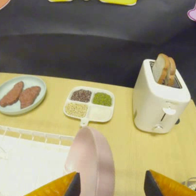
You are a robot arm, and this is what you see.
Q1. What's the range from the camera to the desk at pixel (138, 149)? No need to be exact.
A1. Its depth is about 16 in.

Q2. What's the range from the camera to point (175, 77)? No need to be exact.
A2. Its depth is about 17 in.

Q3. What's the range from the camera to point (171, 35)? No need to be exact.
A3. Its depth is about 22 in.

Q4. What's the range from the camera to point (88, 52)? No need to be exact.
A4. Its depth is about 25 in.

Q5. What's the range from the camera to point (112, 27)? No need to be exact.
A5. Its depth is about 22 in.

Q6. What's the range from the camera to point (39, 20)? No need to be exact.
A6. Its depth is about 21 in.

